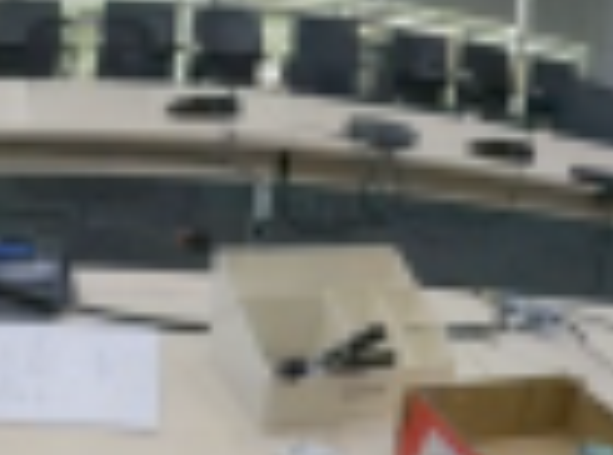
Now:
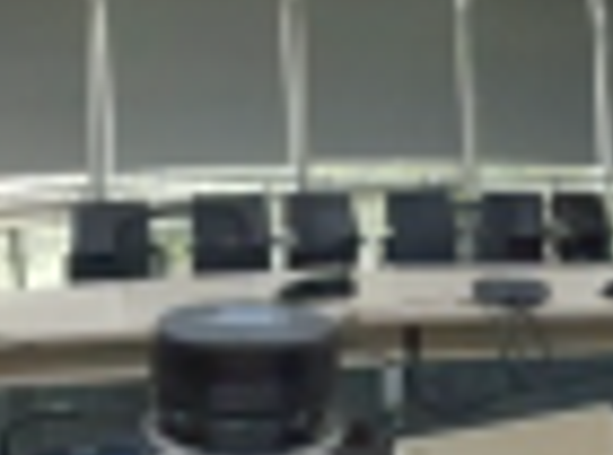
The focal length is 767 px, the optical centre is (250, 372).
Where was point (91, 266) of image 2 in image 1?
[1, 58]
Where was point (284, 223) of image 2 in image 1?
[191, 31]
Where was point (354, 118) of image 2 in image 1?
out of view
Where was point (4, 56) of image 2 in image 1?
out of view
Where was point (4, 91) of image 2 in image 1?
out of view
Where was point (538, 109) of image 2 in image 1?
out of view
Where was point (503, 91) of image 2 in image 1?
out of view
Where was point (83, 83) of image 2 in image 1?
out of view
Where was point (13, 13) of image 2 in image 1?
out of view
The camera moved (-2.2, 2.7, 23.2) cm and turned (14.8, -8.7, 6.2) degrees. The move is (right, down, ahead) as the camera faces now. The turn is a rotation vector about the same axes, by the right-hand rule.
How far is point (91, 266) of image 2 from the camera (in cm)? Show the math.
In image 1: (1, 58)
Lens distortion: too large to triangulate
Estimated depth: about 428.8 cm
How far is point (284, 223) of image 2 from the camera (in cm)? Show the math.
In image 1: (191, 31)
Lens distortion: too large to triangulate
Estimated depth: about 507.9 cm
